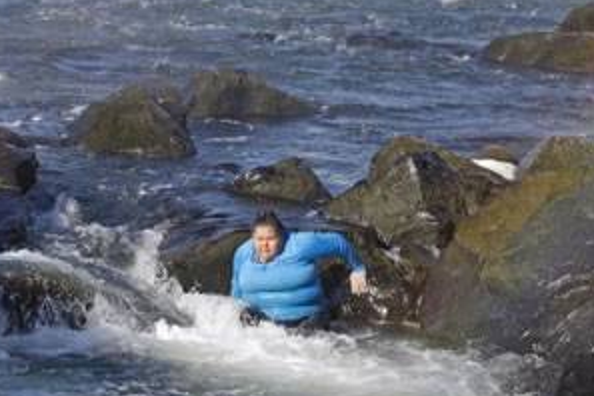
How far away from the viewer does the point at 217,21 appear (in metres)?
23.7

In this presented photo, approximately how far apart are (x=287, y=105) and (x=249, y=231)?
507cm

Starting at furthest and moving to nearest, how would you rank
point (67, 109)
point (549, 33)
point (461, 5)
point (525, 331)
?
point (461, 5) → point (549, 33) → point (67, 109) → point (525, 331)

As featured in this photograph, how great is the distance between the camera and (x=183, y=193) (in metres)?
15.4

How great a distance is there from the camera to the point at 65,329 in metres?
12.6

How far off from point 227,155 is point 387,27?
299 inches

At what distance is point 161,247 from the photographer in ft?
46.0

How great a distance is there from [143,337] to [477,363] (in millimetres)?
2197

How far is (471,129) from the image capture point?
18213 millimetres

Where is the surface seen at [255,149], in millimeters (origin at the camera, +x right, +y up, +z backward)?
(-379, 442, -17189)

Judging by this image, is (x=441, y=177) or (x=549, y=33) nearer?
(x=441, y=177)

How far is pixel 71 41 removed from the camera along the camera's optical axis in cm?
2191

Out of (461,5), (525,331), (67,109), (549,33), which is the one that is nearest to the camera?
(525,331)

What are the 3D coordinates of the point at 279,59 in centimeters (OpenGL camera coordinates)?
(-20, 158, -2159)

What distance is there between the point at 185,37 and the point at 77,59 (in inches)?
80.4

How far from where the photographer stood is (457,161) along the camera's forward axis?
48.6 ft

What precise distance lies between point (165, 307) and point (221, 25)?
35.6 feet

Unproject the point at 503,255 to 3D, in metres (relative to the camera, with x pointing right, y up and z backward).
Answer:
(1.38, -0.38, -12.82)

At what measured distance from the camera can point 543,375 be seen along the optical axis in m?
11.8

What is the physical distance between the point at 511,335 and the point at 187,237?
2.88m

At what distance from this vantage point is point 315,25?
23885 millimetres

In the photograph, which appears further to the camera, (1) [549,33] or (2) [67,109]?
(1) [549,33]

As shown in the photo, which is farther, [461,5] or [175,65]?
[461,5]
